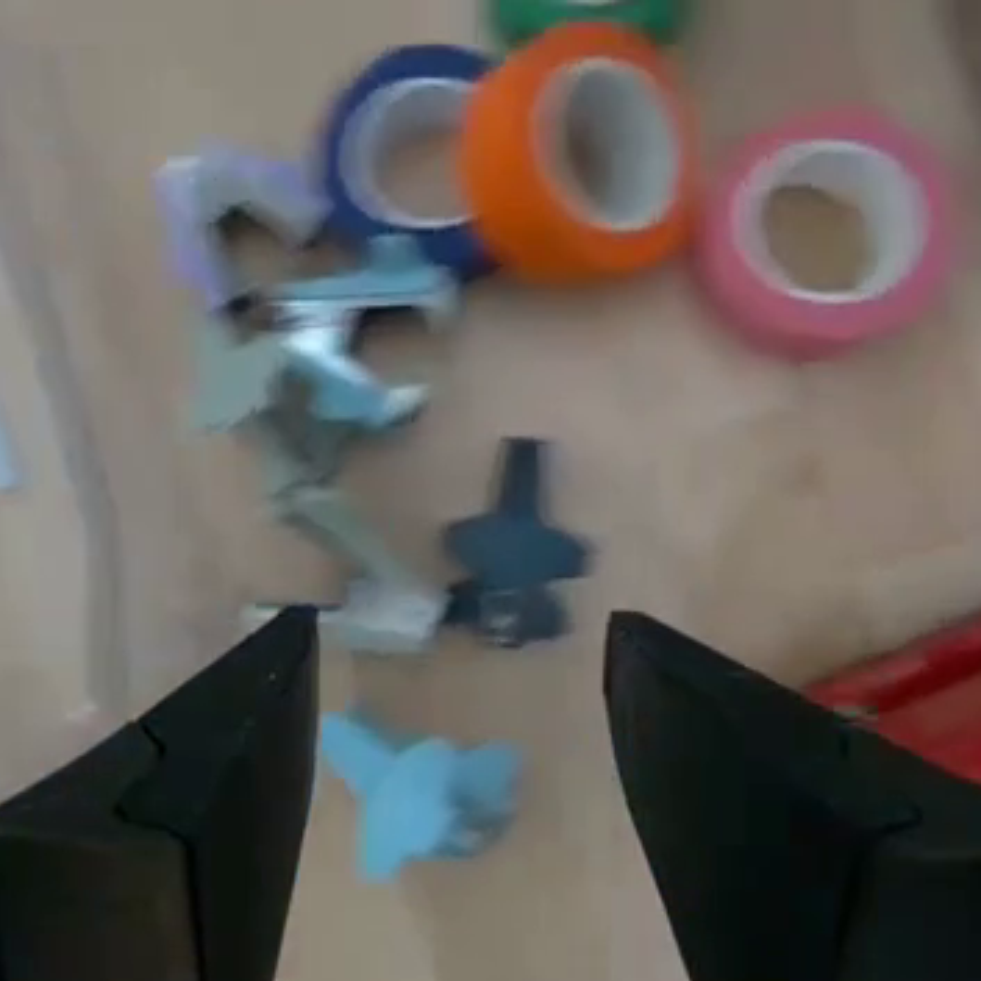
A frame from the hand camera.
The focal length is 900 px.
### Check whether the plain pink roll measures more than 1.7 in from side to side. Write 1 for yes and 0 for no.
1

